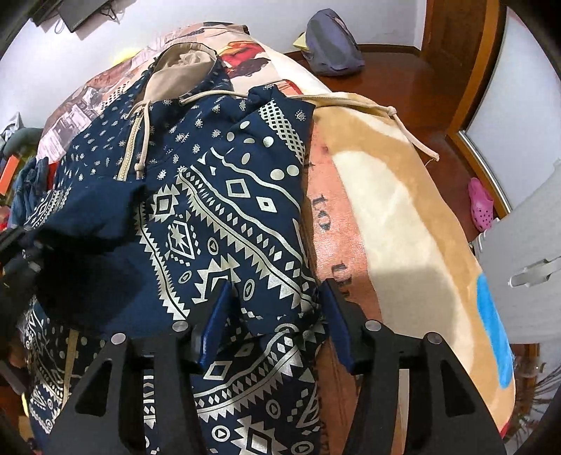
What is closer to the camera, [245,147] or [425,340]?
[425,340]

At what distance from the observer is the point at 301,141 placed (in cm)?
14.3

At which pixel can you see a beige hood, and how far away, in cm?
(179, 69), 23.2 cm

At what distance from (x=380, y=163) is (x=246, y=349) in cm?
15.0

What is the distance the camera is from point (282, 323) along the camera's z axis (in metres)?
0.104

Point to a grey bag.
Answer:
(332, 46)

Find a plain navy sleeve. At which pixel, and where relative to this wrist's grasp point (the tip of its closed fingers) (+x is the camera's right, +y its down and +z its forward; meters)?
(95, 214), offset (-0.159, -0.052, 0.014)

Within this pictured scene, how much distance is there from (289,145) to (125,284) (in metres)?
0.167

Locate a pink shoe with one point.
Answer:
[480, 203]

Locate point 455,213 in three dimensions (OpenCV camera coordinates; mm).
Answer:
(681, -68, 594)

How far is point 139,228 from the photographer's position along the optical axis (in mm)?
168

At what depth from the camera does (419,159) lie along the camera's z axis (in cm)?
16.4

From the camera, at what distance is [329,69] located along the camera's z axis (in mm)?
922

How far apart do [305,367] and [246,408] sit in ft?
0.149

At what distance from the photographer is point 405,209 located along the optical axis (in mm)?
122

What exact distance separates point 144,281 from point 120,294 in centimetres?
2.8

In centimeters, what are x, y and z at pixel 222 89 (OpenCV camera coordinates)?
(-7.4, -20.5, 25.8)

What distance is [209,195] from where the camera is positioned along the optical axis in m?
0.147

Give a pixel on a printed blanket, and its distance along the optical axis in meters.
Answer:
[385, 210], 0.122 meters

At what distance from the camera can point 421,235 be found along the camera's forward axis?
0.380ft

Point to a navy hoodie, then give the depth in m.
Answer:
(228,195), 0.140 m

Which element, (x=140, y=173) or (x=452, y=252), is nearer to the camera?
(x=452, y=252)

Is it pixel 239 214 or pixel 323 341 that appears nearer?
pixel 323 341
